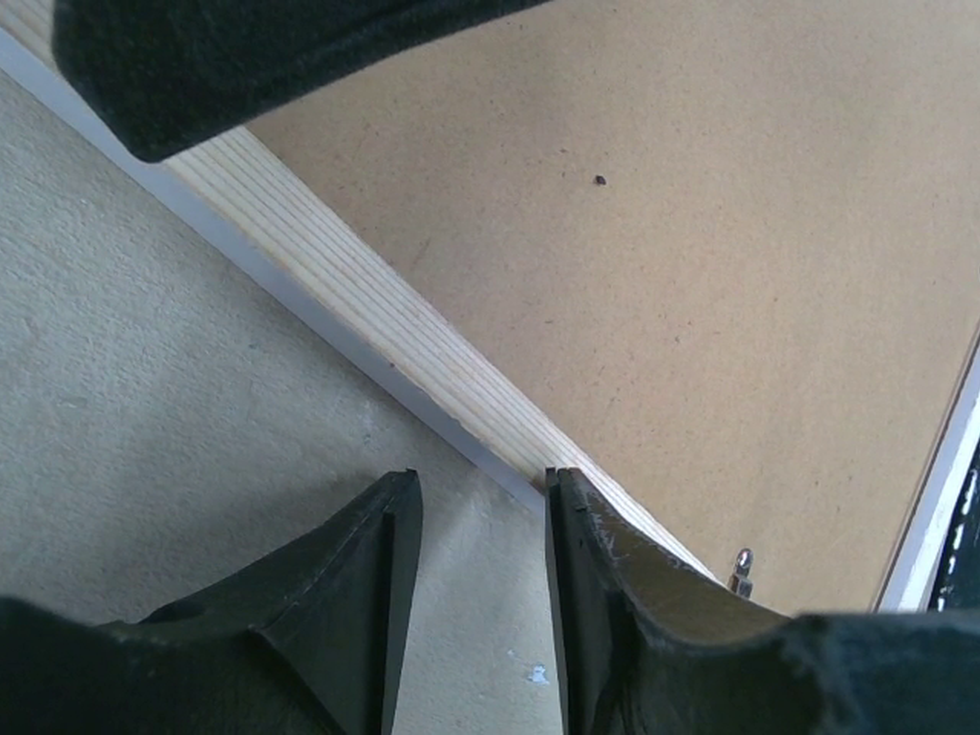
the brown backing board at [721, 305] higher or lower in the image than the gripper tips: Higher
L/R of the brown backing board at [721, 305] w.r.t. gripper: Right
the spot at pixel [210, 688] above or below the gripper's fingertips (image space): Below
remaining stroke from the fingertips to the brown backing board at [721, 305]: 2.7 in
